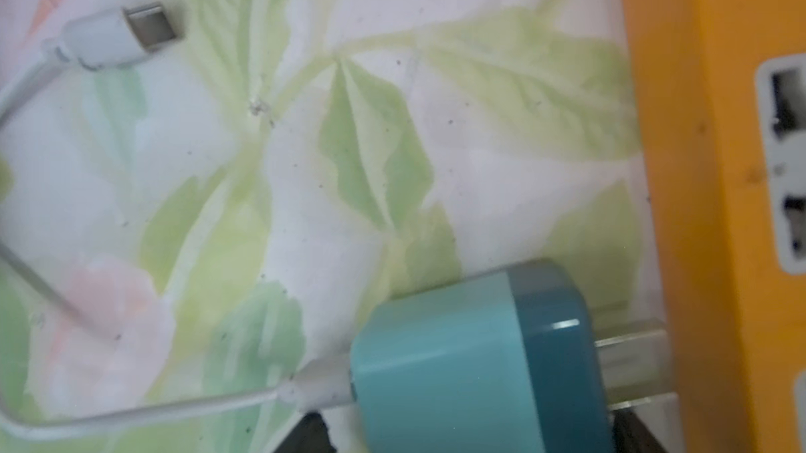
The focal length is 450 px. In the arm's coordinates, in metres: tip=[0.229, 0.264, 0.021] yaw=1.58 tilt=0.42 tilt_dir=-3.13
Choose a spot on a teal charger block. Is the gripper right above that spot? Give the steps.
Teal charger block: pixel (475, 363)
Spot straight below the gripper: (469, 430)
Gap right in the picture ≈ 0.001 m
Gap up in the picture ≈ 0.020 m
Picture right, in the arm's axes = (cos(yaw), sin(yaw)) = (cos(1.58), sin(1.58)) = (-0.009, 1.000)
Picture up, in the arm's axes = (-sin(yaw), cos(yaw)) = (-1.000, -0.009)
Move = gap right × picture right + gap up × picture up = 0.001 × (-0.009, 1.000) + 0.020 × (-1.000, -0.009) = (-0.020, 0.001) m
Goal = tip + move = (0.229, 0.264) + (-0.020, 0.001) = (0.209, 0.265) m
Distance to move = √((-0.020)² + 0.001²) = 0.02002 m
Lined up (within 0.02 m)? 0.02002 ≥ 0.02, so no
